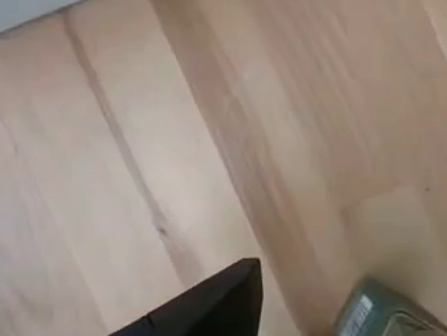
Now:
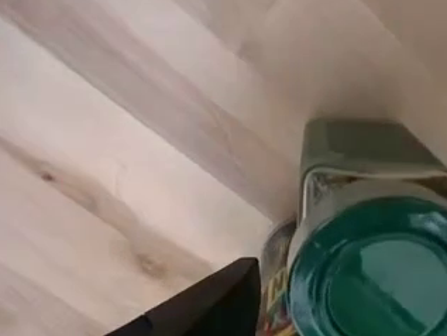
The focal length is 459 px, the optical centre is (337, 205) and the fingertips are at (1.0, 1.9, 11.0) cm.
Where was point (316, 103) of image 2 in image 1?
[372, 267]
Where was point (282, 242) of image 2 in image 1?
out of view
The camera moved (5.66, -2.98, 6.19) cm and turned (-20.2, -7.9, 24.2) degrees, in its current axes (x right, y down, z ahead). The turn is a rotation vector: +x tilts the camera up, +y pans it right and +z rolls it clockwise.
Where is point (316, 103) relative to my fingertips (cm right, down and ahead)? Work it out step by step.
Same point in image 1: (372, 267)
Lens distortion: small
With the camera's turn undone = (372, 267) rotated by (20.2, 7.9, -24.2) degrees = (425, 73)
Shift in x = 425 - 316 = 109 px
Pixels from centre = 425 - 337 = 88 px
Depth = (focal length · move right - pixels from centre · move ahead) / shift = (459 · 5.66 - 88 · 6.19) / 109 = (2597.94 - 544.72) / 109 = 2053.22 / 109 = 18.8 cm
Right of the camera = (x - centre x) · depth / focal length = (316 - 337) · 18.8 / 459 = -0.9 cm
Down from the camera = (y - centre y) · depth / focal length = (103 - 205) · 18.8 / 459 = -4.2 cm
From the fingertips = (right, down, depth) - fingertips = (-0.9, -4.2, 18.8) - (1.0, 1.9, 11.0) = (-1.9, -6.1, 7.8) cm
Would the fingertips close on that exact spot? no
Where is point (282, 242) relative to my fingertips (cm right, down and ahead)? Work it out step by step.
Same point in image 1: out of view, so can't triangulate
Depth by eye ≈ 19.7 cm
Right of the camera = (x - centre x) · depth / focal length = (282 - 337) · 19.7 / 459 = -2.4 cm
Down from the camera = (y - centre y) · depth / focal length = (242 - 205) · 19.7 / 459 = 1.6 cm
From the fingertips = (right, down, depth) - fingertips = (-2.4, 1.6, 19.7) - (1.0, 1.9, 11.0) = (-3.4, -0.3, 8.7) cm
Would the fingertips close on that exact spot? no
